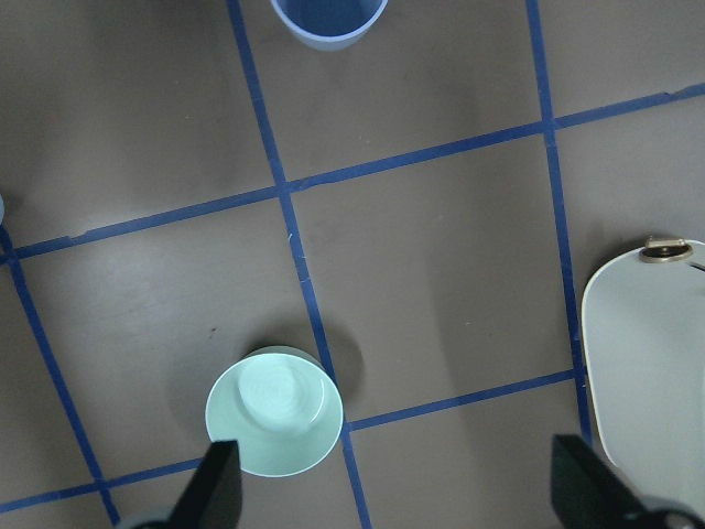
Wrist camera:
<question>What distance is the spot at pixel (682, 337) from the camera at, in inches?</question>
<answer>The spot at pixel (682, 337) sits about 18.8in away.</answer>
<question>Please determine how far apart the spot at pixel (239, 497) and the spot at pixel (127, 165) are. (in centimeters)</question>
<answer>About 35.7cm.</answer>
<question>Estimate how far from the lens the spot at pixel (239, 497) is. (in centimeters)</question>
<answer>14.7cm, roughly.</answer>
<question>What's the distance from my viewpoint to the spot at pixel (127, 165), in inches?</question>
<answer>About 16.9in from the camera.</answer>
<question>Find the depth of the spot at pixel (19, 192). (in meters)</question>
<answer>It's 0.431m away.</answer>
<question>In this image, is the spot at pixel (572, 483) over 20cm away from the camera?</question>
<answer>Nope.</answer>
